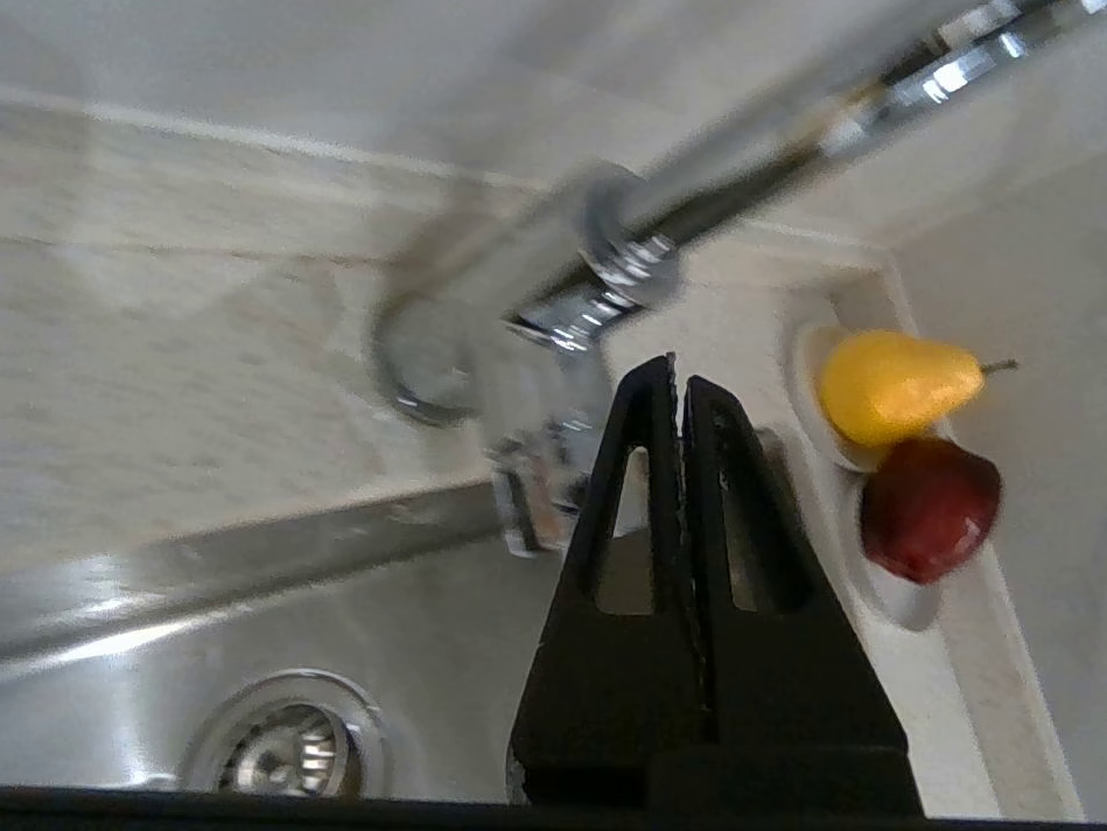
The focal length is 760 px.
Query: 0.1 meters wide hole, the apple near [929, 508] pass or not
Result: Yep
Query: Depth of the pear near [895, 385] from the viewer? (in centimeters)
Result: 46.1
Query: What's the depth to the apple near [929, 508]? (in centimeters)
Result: 44.0
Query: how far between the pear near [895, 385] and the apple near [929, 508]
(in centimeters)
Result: 7.6
